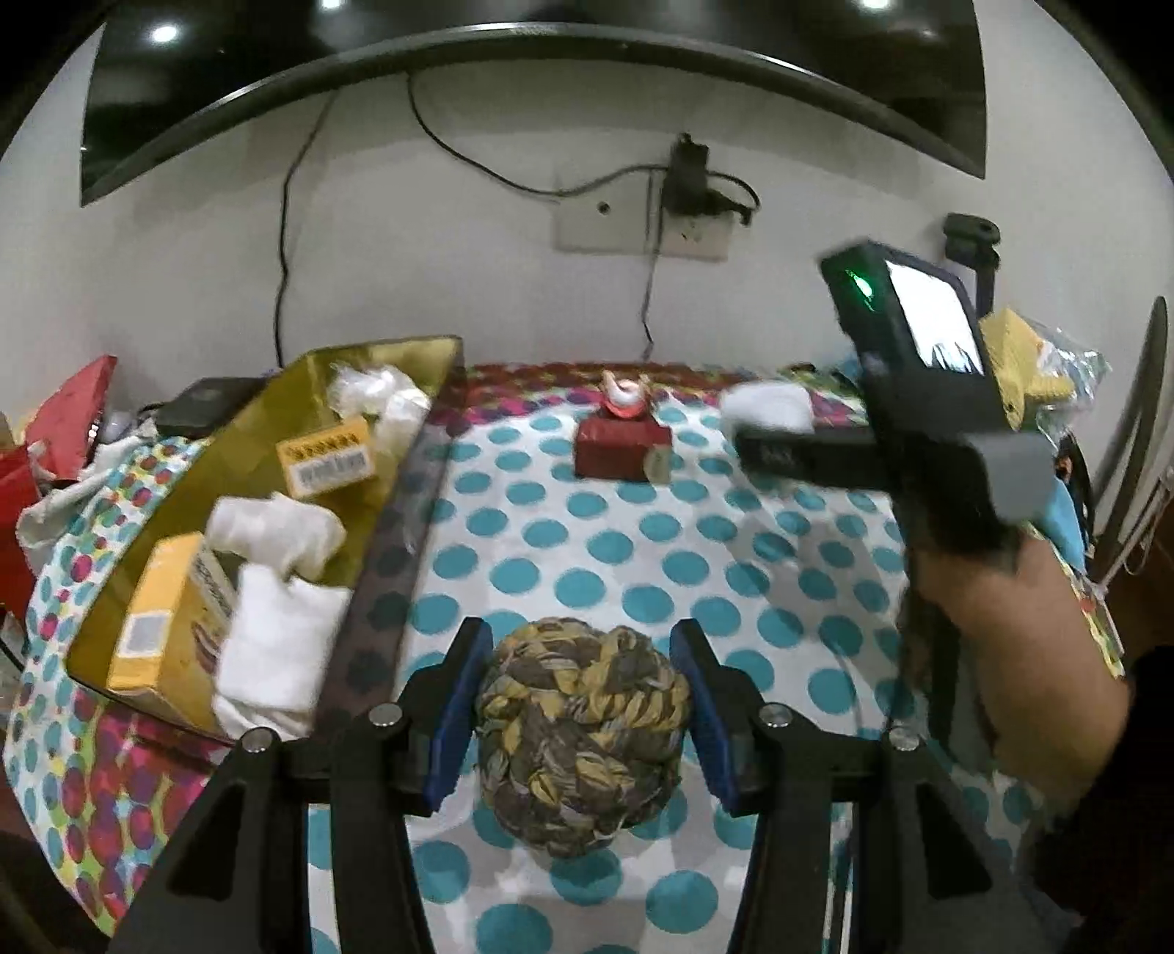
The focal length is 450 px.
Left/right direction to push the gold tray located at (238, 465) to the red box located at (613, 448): right.
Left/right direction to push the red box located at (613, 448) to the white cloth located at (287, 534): left.
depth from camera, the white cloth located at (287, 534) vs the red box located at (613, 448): closer
